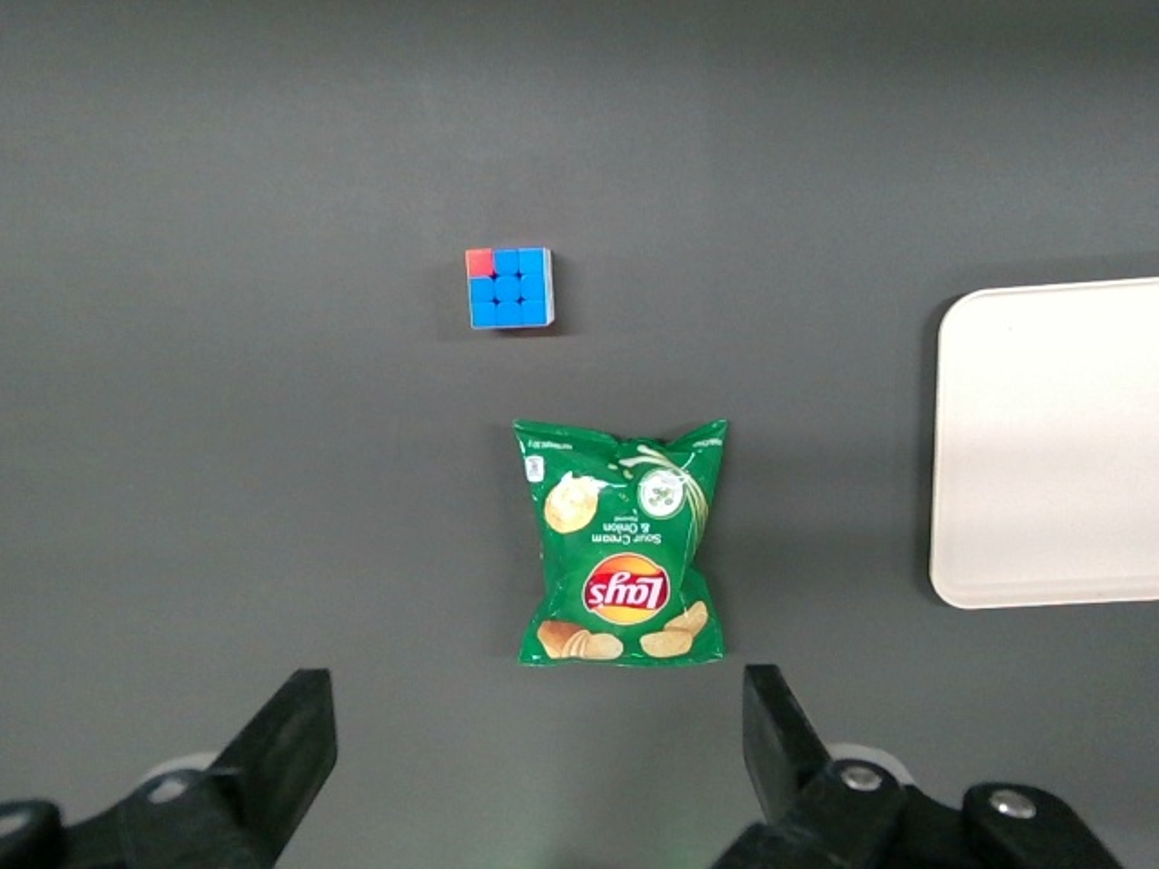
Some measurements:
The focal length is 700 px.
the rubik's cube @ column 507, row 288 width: 0.058 meters
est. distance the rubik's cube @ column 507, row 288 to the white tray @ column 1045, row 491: 0.459 meters
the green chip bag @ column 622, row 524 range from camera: 0.530 meters
